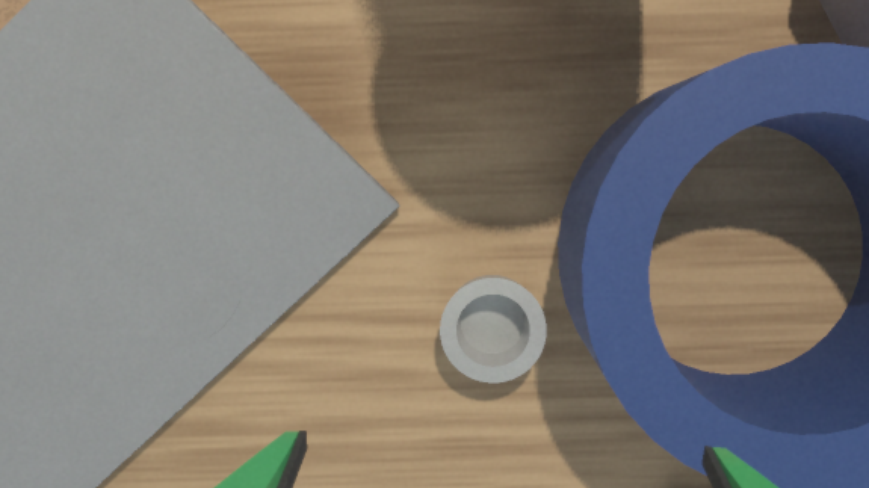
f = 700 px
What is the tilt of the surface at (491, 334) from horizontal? 0°
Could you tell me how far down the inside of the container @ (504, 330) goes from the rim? 0.4 inches
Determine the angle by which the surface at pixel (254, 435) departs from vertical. 90°
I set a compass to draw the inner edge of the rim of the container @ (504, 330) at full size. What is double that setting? 0.8 inches
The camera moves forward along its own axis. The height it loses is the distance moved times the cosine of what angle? 7°
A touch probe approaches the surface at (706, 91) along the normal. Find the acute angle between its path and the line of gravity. 0°
